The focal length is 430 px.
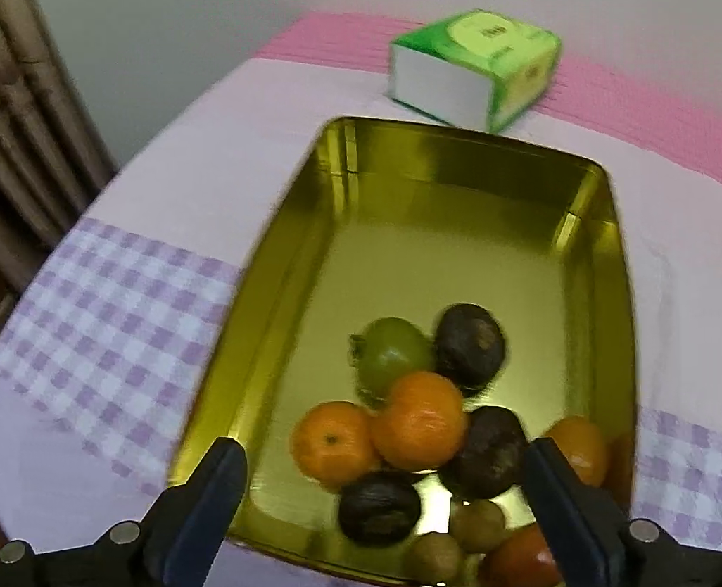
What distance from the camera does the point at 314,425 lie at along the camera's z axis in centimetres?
17.1

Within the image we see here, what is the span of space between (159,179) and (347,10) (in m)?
0.352

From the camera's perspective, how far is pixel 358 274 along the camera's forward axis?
0.246 metres

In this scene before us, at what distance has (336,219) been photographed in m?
0.269

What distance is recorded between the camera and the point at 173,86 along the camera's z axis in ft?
2.315

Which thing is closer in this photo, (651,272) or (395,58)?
(651,272)

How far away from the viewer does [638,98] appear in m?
0.363

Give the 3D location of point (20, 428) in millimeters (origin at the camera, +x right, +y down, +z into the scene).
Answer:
(-216, 78, 201)

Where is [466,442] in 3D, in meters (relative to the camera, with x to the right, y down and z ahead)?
(0.041, 0.058, 0.161)

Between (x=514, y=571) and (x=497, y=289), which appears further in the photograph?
(x=497, y=289)

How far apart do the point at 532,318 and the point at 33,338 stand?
0.321 metres

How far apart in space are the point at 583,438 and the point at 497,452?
0.039 metres

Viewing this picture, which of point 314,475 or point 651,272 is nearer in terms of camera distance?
point 314,475

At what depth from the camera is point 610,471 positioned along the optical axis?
0.149 meters

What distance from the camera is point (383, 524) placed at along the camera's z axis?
0.150 meters

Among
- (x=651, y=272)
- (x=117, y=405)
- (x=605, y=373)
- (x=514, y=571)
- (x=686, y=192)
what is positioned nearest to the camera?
(x=514, y=571)

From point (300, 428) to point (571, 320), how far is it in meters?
0.157

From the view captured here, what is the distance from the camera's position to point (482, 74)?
0.894 ft

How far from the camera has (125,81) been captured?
2.402ft

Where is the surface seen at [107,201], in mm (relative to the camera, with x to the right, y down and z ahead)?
(-204, -77, 302)

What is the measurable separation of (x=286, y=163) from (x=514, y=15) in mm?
331

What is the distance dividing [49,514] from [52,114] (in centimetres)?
97.4

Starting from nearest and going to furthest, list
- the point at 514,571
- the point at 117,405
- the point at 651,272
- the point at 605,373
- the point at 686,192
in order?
the point at 514,571 → the point at 605,373 → the point at 117,405 → the point at 651,272 → the point at 686,192
